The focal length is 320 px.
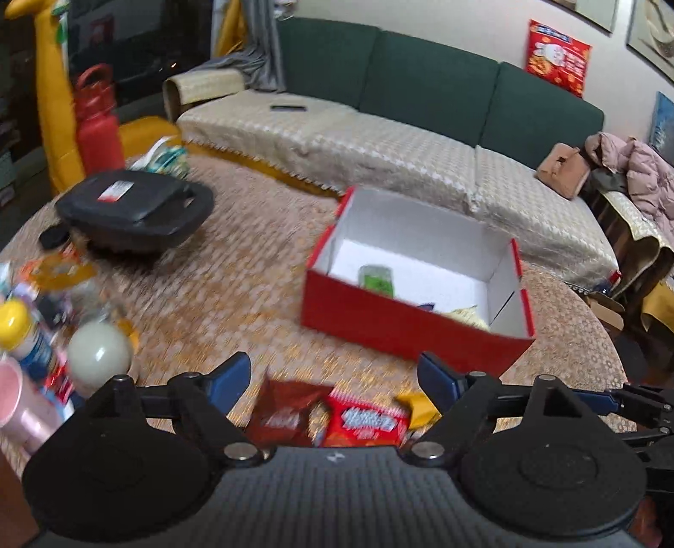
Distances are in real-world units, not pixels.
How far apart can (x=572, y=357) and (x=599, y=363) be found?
8.2 centimetres

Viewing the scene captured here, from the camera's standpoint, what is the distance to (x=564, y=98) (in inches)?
42.93

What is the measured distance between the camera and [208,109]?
122.3 centimetres

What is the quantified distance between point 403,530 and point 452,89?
1.653 m

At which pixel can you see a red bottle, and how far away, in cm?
(99, 124), 42.9 cm

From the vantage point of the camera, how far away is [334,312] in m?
0.368

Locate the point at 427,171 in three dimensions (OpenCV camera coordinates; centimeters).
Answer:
(30.0, -33.8, 99.1)

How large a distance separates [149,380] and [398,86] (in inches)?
62.13

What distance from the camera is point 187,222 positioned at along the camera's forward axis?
39.6 centimetres

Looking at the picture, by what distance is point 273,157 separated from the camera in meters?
1.156

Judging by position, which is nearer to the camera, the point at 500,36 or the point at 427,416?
the point at 427,416

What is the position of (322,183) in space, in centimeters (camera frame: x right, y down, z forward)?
(-5.2, -33.6, 114.9)

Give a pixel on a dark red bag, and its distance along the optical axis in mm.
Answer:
(287,408), 284 mm

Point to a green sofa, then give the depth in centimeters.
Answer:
(424, 103), 136.6 centimeters

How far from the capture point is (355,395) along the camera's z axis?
352 millimetres

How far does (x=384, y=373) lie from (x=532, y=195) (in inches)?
41.21

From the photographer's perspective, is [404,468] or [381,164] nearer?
[404,468]

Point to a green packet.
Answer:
[377,280]

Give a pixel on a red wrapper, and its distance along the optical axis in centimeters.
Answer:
(366, 423), 29.6 centimeters

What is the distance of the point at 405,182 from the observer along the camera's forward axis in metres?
1.027

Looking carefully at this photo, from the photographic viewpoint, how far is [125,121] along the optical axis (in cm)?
137.6

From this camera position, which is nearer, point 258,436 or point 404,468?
point 404,468

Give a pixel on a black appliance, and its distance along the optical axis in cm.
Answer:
[133,207], 38.3 cm
